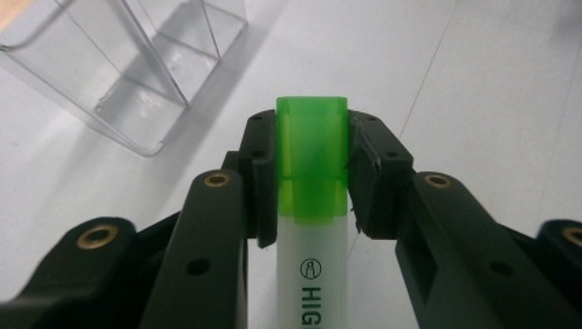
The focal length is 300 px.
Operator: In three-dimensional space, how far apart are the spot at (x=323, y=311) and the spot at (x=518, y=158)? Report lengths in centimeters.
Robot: Measured point to point, the spot at (x=323, y=311) and the spot at (x=518, y=158) are 16.5 cm apart.
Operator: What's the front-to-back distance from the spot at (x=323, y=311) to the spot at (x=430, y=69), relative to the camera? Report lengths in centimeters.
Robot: Taking the spot at (x=323, y=311) as the reference, the spot at (x=430, y=69) is farther away by 10.1 cm.
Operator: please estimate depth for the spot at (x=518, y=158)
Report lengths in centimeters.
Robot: Measured from the camera, the spot at (x=518, y=158) is 18.9 cm away.
